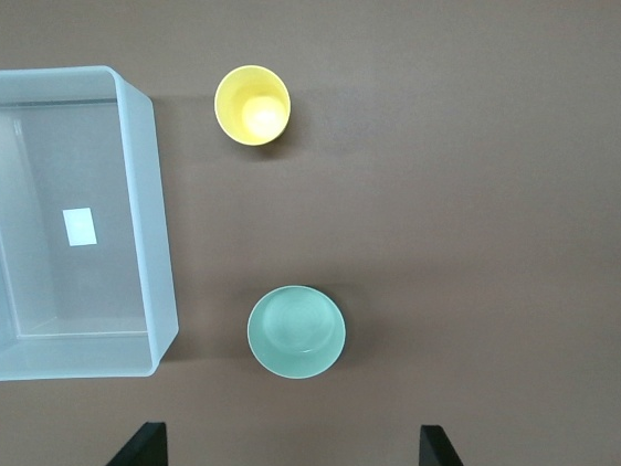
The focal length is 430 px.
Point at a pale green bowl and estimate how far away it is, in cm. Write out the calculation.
Pixel: (295, 325)
Edge pixels: (248, 332), (345, 332)
Apparent size = 345 - 248 = 97 px
Physical size ≈ 12.3 cm
Depth = focal length * physical size / apparent size = 430 * 12.3 / 97 = 54.5 cm
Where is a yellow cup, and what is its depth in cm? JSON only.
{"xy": [251, 102], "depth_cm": 49.8}
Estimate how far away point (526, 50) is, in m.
0.492
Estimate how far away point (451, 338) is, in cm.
57.2
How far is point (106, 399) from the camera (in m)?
0.595
